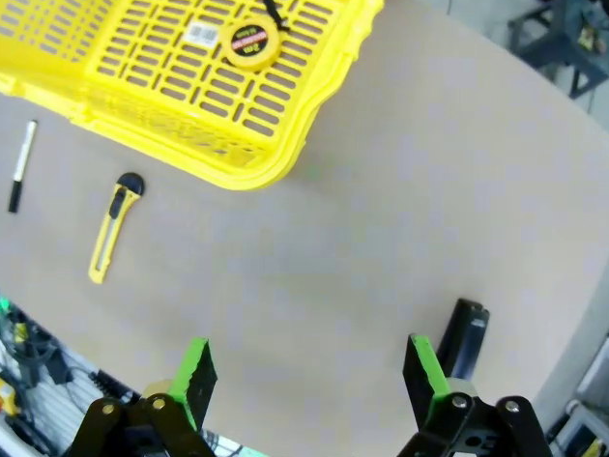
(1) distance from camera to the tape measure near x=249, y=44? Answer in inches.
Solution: Approximately 12.7 inches.
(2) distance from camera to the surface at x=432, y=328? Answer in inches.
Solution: Approximately 14.7 inches.
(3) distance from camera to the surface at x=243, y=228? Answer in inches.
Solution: Approximately 14.6 inches.
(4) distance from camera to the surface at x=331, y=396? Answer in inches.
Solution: Approximately 15.3 inches.
